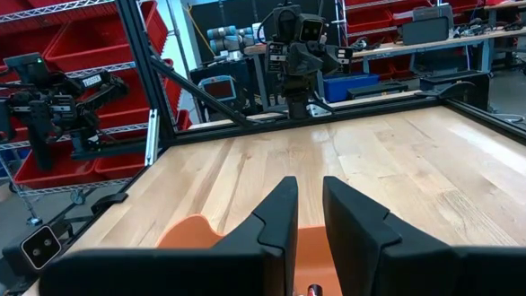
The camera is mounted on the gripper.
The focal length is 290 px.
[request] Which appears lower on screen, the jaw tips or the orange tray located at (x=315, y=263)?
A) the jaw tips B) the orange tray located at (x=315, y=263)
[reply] B) the orange tray located at (x=315, y=263)
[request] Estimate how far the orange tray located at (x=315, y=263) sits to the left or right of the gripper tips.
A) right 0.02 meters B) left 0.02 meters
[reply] A) right 0.02 meters
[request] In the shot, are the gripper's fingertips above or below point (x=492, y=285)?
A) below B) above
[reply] B) above
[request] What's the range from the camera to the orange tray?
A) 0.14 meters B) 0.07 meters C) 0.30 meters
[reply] C) 0.30 meters
